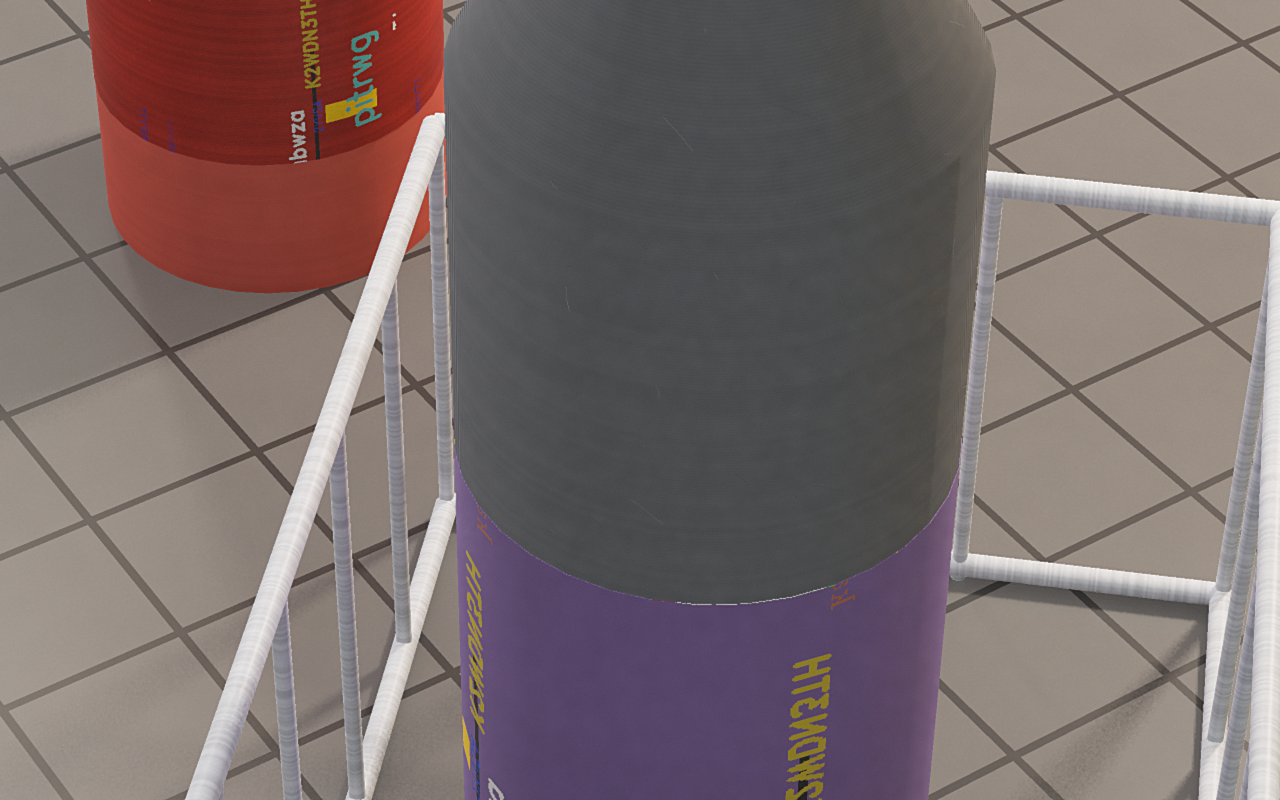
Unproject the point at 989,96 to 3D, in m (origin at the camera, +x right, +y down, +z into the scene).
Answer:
(0.055, -0.048, 0.555)

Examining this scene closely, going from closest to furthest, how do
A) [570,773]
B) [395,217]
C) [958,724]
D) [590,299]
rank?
[590,299] < [570,773] < [395,217] < [958,724]

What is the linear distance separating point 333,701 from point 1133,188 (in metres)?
0.207

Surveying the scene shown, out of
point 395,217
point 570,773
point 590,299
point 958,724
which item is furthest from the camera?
point 958,724

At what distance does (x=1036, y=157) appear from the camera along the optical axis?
36.75 inches

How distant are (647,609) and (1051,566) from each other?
0.241 meters

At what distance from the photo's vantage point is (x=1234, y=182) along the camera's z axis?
0.926 meters

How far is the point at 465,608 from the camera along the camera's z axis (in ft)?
2.047

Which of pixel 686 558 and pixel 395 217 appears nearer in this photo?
pixel 686 558

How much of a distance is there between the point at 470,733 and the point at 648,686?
60 millimetres

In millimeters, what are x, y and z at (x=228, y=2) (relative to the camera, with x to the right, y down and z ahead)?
(-96, -93, 830)

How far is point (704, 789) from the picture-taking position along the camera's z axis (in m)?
0.609

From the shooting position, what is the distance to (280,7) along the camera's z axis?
83.1cm

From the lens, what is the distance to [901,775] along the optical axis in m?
0.634

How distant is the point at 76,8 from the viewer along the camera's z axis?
0.981 m

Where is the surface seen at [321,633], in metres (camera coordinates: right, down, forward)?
(-0.072, 0.052, 0.795)

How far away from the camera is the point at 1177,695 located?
2.570ft

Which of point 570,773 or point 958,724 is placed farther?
point 958,724

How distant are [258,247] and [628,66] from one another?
1.188ft

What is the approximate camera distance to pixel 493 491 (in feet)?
1.936

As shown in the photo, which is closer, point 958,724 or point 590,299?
point 590,299

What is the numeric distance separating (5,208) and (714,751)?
14.64 inches
